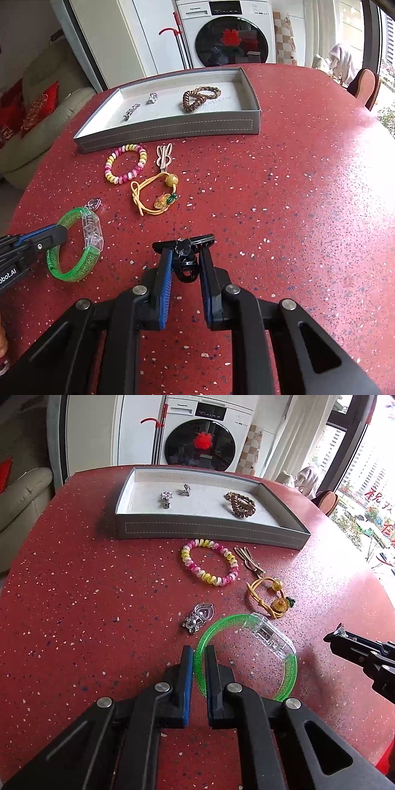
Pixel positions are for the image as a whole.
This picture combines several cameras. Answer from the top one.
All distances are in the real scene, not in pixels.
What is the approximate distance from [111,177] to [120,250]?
3.78 inches

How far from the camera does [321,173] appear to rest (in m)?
0.178

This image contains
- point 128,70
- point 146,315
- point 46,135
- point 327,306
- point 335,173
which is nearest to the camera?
point 146,315

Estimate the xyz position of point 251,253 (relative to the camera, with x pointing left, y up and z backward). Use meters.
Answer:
(-0.045, -0.045, -0.145)

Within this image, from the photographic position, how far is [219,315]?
62 millimetres

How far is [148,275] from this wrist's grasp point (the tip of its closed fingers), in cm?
4.7

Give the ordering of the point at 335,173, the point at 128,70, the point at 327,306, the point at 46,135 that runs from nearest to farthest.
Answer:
the point at 327,306
the point at 335,173
the point at 46,135
the point at 128,70

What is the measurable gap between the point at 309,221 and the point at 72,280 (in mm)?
221

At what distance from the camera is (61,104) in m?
0.798

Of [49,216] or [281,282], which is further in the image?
[49,216]

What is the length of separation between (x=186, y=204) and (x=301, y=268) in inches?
4.83

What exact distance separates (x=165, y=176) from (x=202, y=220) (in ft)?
0.235

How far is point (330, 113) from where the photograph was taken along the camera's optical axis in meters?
0.245

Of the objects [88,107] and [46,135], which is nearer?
[88,107]

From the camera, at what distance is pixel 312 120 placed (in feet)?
0.776

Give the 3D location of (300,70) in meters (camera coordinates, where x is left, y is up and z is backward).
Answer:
(-0.303, 0.370, -0.386)

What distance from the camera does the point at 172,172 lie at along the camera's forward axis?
0.212 m

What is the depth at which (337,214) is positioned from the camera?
0.148 meters

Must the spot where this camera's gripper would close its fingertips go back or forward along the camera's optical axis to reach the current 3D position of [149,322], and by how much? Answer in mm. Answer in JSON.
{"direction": "back", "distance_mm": 69}

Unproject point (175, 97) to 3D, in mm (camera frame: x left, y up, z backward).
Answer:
(39, 194, -326)

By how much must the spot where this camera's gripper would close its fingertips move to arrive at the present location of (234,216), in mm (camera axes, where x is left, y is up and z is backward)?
(-42, 26, -40)

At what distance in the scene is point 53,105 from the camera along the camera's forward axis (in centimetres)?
93.6

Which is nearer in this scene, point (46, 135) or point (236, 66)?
point (236, 66)

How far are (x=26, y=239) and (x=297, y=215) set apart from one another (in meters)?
0.264

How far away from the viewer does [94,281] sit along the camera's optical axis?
0.148 metres

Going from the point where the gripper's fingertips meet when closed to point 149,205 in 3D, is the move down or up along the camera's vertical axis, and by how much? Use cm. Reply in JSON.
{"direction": "up", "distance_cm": 3.5}

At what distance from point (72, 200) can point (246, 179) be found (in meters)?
0.227
